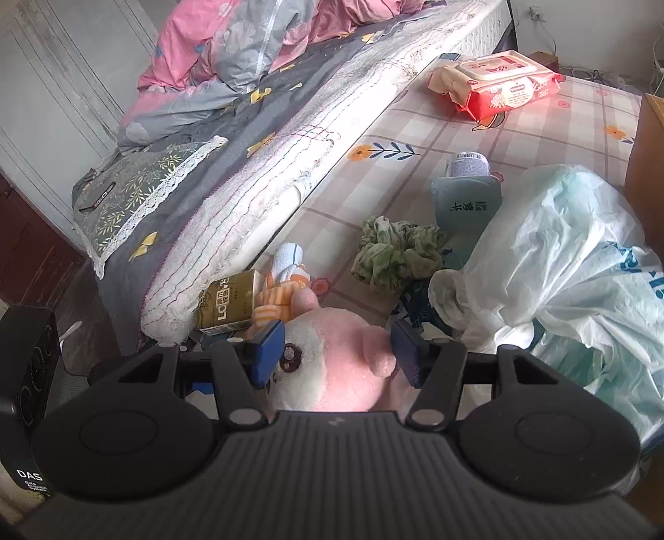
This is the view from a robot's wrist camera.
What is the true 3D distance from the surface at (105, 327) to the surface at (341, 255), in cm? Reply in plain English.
Best guess: 165cm.
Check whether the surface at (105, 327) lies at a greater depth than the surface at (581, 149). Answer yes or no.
Yes.
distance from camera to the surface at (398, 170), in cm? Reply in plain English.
About 36cm from the camera.
